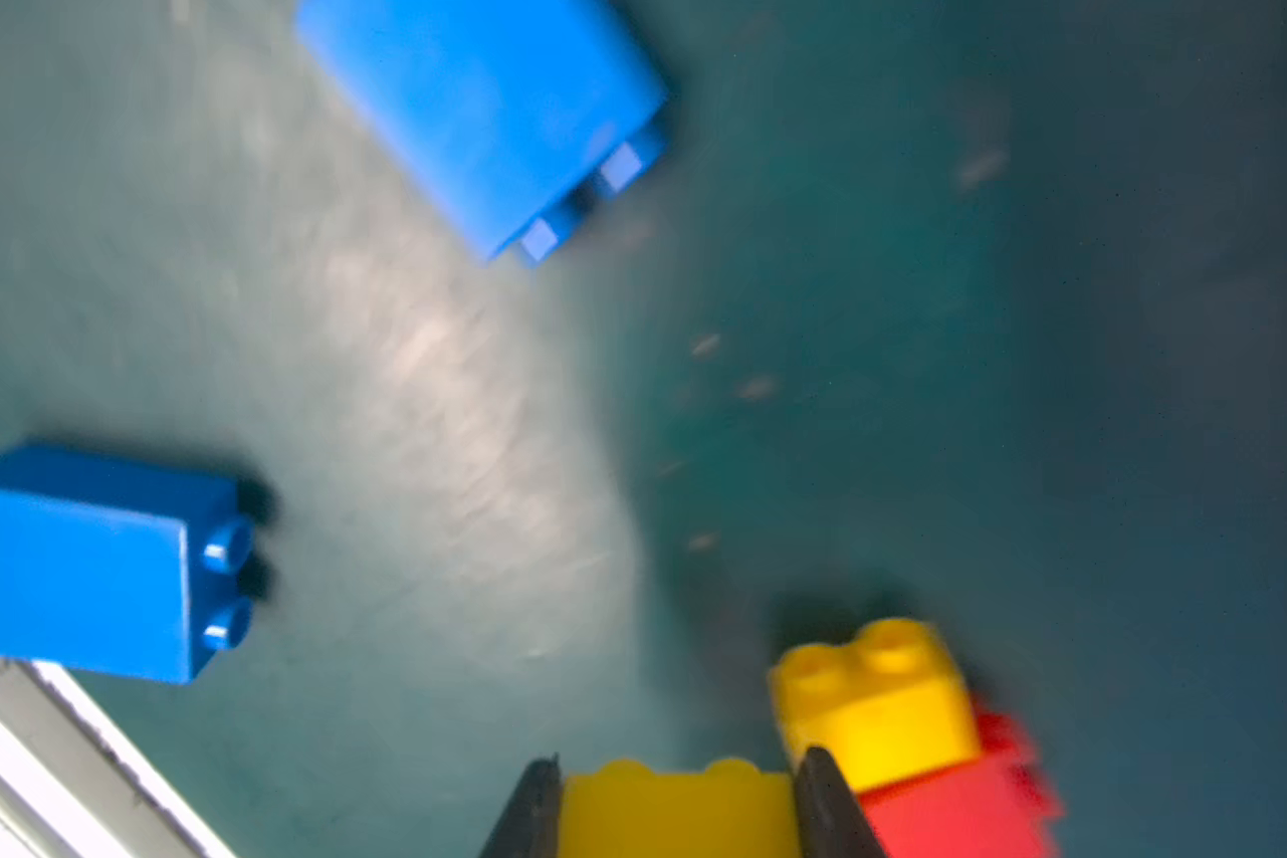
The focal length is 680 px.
Operator: Would a 0.01 meters slot accommodate the yellow brick at (874, 698) widthwise?
Robot: no
Operator: From the blue brick at (97, 548), how far is the red lego at (961, 820)? Tell me briefly.
Robot: About 0.167 meters apart.
Operator: From this vantage point, how far off is the red lego? Tell me briefly.
Robot: The red lego sits about 0.138 meters away.
